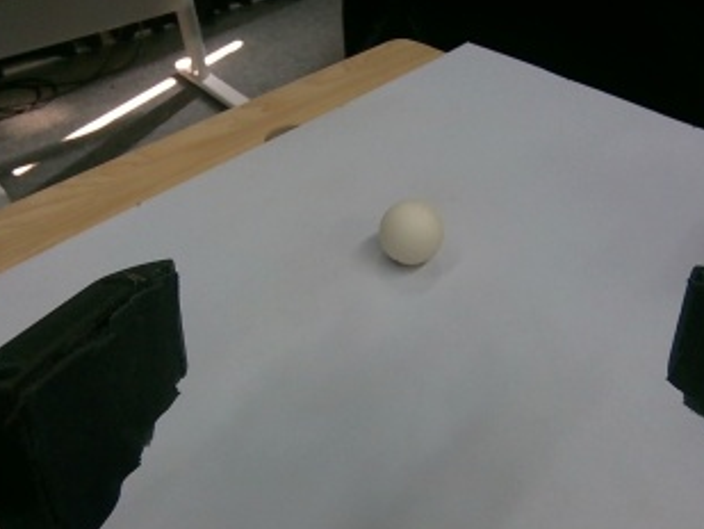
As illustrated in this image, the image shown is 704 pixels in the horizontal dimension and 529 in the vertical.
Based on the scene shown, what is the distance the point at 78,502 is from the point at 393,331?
0.743 ft

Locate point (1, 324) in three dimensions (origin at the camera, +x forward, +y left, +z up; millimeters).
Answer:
(290, 198, -34)

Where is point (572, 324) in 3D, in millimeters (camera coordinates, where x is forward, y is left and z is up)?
(282, -130, -35)

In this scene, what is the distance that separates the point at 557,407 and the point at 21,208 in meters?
0.404

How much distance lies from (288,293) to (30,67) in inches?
80.94

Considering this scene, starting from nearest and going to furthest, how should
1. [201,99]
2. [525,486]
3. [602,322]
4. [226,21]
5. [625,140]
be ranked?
[525,486] < [602,322] < [625,140] < [201,99] < [226,21]

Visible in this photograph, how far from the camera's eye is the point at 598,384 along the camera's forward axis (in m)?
0.256

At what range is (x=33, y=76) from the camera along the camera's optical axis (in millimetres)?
1820

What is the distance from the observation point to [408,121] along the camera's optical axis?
43.6 cm

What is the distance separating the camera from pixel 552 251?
1.063 feet

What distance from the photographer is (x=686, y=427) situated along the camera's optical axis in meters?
0.238

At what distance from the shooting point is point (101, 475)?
6.8 cm

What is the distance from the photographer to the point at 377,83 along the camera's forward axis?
527 millimetres

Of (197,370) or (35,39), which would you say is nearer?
(197,370)

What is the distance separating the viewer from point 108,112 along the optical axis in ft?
5.422

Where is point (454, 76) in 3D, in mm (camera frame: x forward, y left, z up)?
(494, -104, 190)

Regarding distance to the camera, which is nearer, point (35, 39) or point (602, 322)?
point (602, 322)

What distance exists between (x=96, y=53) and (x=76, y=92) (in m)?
0.296

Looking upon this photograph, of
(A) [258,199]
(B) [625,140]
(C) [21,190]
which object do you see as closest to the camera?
(A) [258,199]

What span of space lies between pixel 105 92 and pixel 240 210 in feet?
5.506

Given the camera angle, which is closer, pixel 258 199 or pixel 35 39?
pixel 258 199

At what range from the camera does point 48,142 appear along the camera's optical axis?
1544 millimetres

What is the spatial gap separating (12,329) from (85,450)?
0.895 ft
